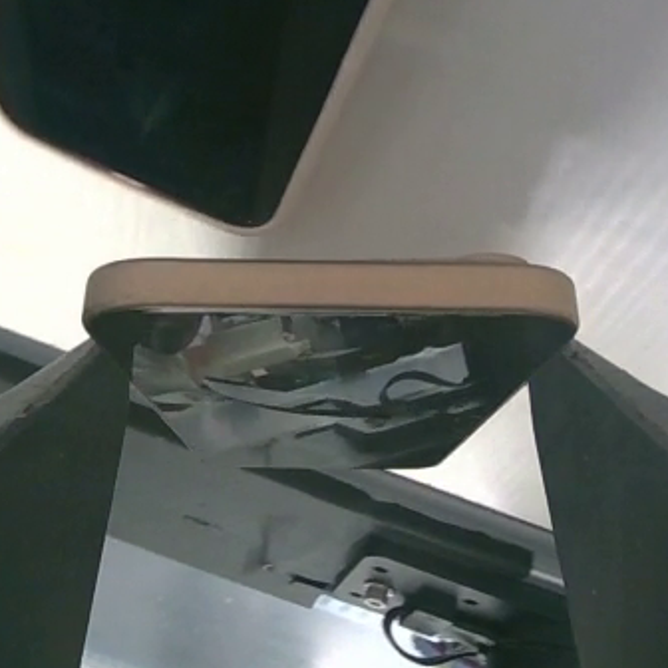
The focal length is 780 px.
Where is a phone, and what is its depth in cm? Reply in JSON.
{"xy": [317, 364], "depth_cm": 13.1}
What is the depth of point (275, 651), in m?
0.493
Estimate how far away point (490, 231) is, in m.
0.177
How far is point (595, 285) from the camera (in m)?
0.181
